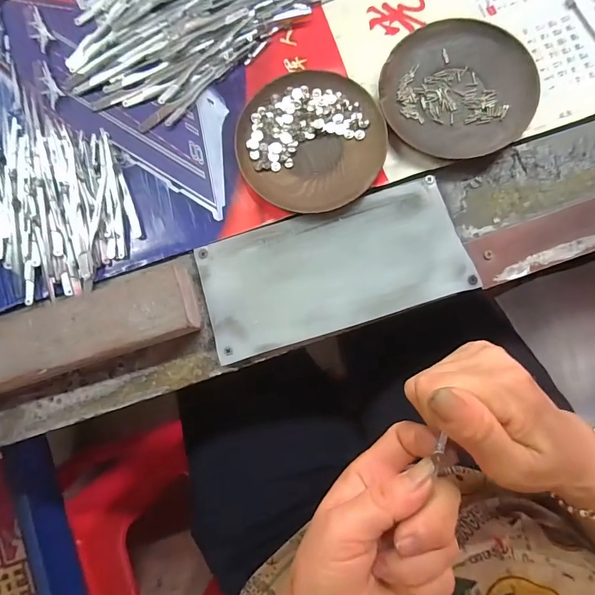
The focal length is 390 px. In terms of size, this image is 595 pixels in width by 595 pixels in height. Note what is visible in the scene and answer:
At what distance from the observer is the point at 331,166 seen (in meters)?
0.307

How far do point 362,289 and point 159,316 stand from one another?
151mm

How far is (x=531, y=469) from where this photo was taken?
0.186 meters

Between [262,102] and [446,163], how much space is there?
155 millimetres

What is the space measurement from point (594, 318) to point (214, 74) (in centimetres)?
84.2

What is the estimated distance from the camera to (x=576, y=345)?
0.772 meters

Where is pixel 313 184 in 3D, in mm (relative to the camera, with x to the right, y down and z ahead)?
(12, -89, 304)

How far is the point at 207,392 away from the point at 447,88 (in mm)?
376

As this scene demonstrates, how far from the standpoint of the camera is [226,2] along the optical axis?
0.317 metres

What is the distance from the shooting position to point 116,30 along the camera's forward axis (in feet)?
1.090

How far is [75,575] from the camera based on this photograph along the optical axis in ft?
1.438

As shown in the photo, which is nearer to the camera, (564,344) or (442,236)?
(442,236)

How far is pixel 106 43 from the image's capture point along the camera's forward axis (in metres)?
0.336

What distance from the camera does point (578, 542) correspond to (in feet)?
0.938

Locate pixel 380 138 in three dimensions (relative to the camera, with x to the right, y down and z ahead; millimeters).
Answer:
(64, -124, 300)

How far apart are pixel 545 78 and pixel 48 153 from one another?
0.405 m

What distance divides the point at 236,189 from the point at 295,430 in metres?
0.302

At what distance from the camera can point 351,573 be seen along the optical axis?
0.193m

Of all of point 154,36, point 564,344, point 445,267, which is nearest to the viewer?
point 445,267

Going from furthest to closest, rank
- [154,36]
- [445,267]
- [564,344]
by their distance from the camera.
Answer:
[564,344], [154,36], [445,267]

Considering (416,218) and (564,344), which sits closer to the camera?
(416,218)

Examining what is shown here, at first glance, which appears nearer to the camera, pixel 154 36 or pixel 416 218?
pixel 416 218

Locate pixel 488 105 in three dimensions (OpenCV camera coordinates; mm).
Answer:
(150, -151, 302)
